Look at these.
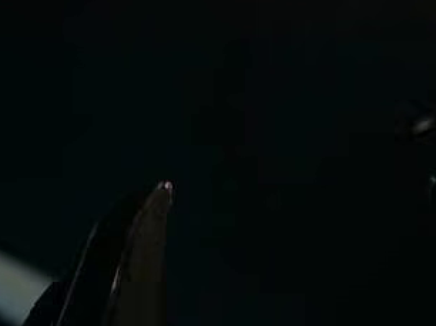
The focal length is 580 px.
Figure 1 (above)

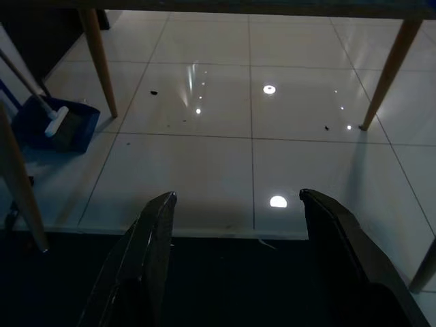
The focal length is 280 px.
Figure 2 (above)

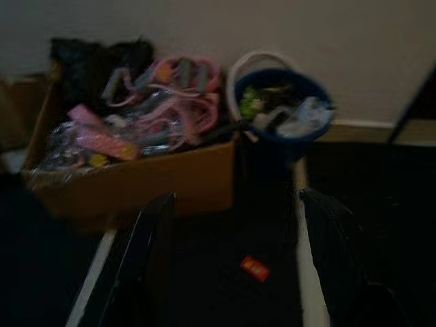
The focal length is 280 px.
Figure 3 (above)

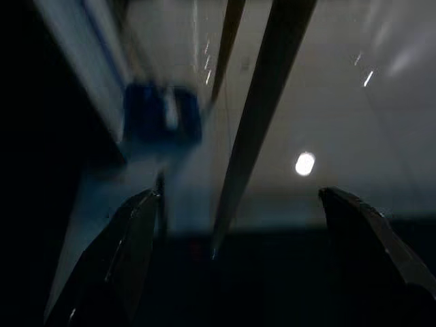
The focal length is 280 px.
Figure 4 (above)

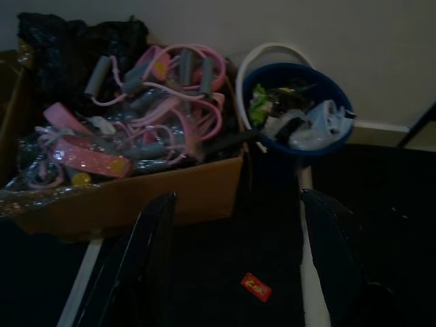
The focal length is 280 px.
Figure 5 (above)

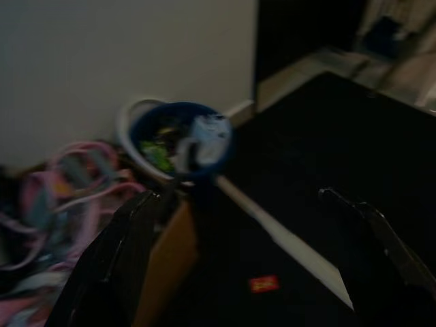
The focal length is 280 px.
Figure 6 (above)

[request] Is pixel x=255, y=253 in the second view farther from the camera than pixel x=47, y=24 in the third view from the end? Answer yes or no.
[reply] Yes.
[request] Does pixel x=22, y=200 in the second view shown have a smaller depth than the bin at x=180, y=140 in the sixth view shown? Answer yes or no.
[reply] Yes.
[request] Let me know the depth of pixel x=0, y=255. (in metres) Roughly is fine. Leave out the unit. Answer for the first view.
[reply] 0.86
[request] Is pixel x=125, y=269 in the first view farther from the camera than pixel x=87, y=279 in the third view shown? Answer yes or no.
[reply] No.
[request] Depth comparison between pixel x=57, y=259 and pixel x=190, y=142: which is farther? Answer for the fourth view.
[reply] pixel x=190, y=142
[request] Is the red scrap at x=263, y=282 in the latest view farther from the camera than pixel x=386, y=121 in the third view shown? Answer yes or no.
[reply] No.
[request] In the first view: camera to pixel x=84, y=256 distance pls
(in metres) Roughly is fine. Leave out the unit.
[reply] 0.10
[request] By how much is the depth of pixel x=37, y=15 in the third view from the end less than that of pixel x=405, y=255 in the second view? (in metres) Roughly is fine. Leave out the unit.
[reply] 0.30
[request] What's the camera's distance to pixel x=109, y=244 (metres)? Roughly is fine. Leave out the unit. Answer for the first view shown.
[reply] 0.09
